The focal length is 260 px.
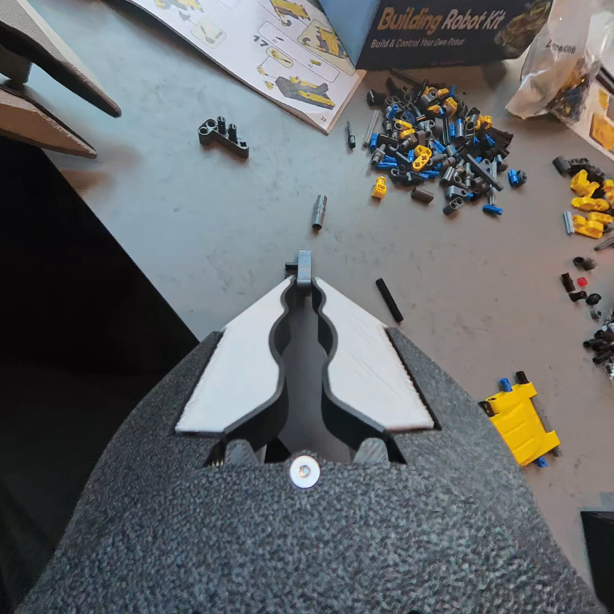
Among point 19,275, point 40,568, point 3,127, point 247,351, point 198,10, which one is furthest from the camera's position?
point 19,275

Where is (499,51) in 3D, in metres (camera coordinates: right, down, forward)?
(0.203, -0.270, 0.273)

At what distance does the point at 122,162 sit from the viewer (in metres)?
0.154

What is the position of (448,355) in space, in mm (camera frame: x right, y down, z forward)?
(95, 33, 173)

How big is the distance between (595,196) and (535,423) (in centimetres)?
25.8

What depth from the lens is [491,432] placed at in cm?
6.3

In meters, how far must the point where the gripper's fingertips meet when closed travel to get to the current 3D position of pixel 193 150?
0.116

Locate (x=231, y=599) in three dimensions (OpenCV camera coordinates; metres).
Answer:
(-0.011, 0.042, 0.037)

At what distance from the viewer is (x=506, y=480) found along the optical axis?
0.178 feet

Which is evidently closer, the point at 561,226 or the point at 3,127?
the point at 3,127

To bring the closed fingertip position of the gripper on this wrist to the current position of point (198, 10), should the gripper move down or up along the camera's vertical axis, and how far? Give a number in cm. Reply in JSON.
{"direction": "up", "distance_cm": 20.5}

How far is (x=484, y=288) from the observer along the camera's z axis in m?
0.197

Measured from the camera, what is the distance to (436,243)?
0.198 m

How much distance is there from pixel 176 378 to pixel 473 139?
0.960 feet

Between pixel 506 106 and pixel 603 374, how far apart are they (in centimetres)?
25.7

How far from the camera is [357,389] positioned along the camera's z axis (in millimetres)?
73

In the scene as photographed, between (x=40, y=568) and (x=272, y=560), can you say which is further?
(x=40, y=568)

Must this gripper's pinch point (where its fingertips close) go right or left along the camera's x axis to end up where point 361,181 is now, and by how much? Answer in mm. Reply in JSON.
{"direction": "right", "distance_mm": 42}

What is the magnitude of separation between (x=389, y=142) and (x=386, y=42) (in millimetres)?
88

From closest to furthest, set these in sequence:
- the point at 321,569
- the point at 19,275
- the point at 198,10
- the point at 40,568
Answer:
the point at 321,569
the point at 40,568
the point at 198,10
the point at 19,275

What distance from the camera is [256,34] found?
8.04 inches

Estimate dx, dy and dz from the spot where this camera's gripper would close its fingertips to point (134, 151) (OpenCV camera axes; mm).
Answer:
(-105, -81, 5)

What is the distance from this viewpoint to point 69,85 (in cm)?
13.2

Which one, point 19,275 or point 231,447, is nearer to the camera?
point 231,447

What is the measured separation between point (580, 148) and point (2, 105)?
47.5cm

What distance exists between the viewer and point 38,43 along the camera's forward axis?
117 mm

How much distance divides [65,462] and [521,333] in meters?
0.337
